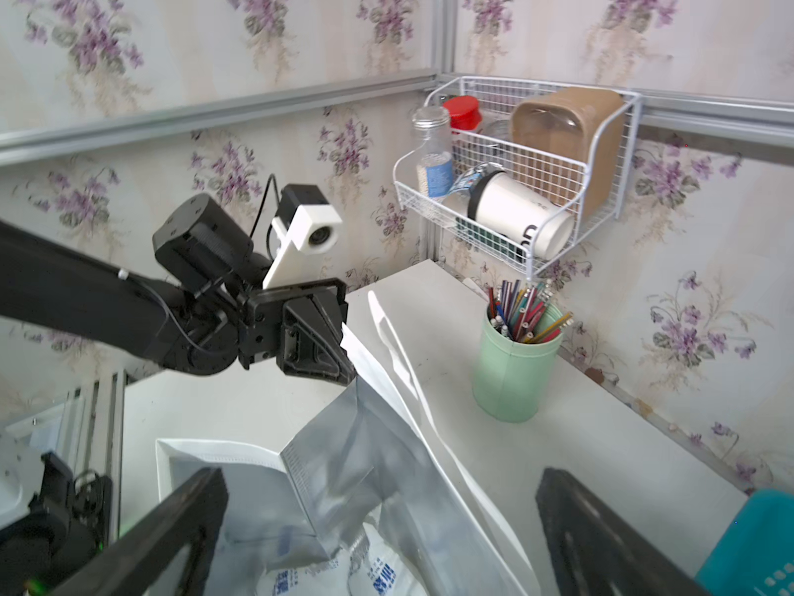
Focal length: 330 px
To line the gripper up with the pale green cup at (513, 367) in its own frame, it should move 18.0 centimeters to the right and 19.1 centimeters down.
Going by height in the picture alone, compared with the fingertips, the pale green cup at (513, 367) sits higher.
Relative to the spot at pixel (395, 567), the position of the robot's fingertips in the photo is higher.
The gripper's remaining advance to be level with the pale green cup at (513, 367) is 29.9 centimeters.
